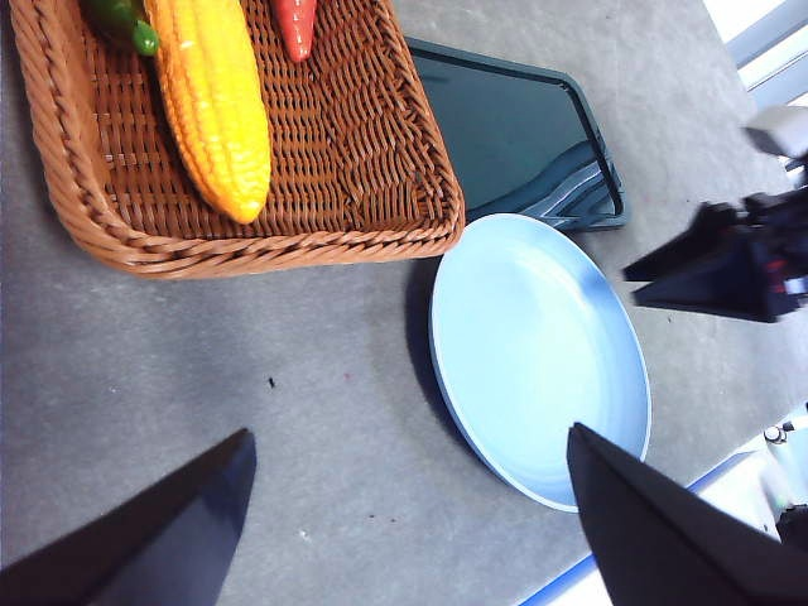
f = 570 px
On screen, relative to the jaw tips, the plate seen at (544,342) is higher.
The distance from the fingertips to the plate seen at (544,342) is 31.0 cm.
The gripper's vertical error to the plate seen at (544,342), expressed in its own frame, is 10.2 cm down.
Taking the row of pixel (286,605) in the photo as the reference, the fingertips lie above it.
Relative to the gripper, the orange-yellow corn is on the left.
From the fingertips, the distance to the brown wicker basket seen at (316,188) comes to 24.2 cm.
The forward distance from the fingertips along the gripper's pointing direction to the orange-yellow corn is 17.0 cm.
